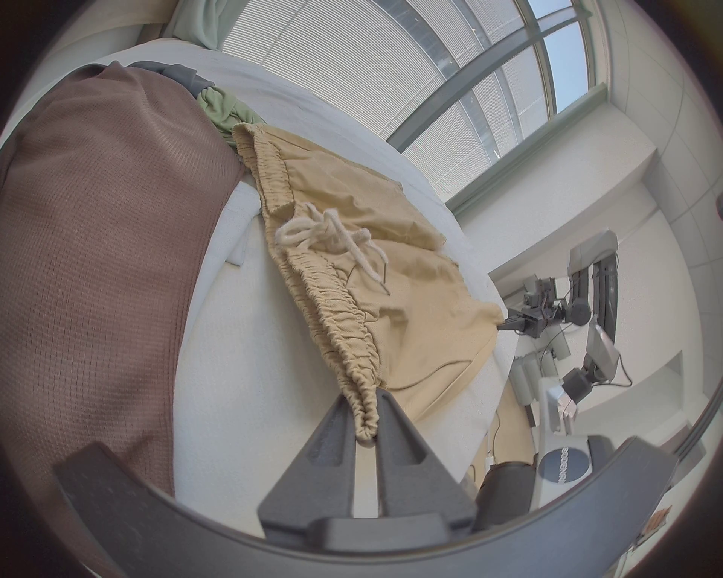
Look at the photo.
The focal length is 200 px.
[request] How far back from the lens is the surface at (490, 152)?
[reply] about 143.6 cm
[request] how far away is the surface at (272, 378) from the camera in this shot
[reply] about 11.0 cm
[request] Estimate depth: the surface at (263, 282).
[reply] about 14.2 cm
